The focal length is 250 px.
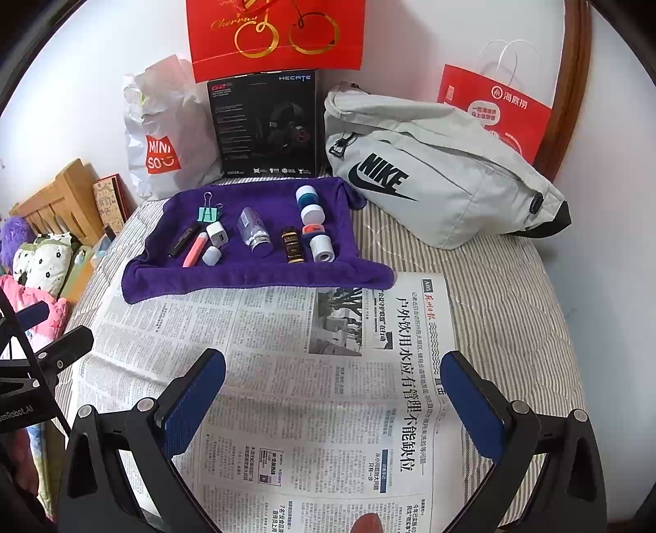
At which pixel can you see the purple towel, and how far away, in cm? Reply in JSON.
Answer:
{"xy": [254, 274], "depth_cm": 30.9}

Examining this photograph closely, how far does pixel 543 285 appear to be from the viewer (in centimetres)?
34.4

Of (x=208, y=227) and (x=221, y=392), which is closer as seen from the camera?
(x=221, y=392)

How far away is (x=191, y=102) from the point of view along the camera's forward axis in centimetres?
34.1

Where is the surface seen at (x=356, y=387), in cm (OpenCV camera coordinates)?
(2.5, 11.4, 24.7)

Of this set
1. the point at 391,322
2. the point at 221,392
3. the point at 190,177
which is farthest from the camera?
the point at 190,177

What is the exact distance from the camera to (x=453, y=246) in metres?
0.38

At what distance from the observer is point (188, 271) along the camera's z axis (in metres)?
0.30

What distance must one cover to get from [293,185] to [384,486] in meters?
0.47

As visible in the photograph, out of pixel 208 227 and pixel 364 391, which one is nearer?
pixel 364 391

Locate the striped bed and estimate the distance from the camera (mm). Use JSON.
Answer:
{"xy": [512, 295], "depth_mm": 329}

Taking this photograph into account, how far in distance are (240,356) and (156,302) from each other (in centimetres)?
16.9

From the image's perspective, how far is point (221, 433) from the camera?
0.20m

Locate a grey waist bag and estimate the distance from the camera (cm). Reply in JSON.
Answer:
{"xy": [431, 184], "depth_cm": 31.9}

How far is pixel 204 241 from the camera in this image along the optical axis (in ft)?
1.21

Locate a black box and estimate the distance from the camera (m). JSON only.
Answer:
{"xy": [267, 127], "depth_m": 0.410}

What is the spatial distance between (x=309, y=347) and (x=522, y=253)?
43.5 cm

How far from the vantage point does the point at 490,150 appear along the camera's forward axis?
9.74 inches

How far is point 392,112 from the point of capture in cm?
33.3

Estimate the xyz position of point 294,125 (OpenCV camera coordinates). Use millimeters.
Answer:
(-73, -289, 408)

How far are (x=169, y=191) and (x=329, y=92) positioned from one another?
395 mm
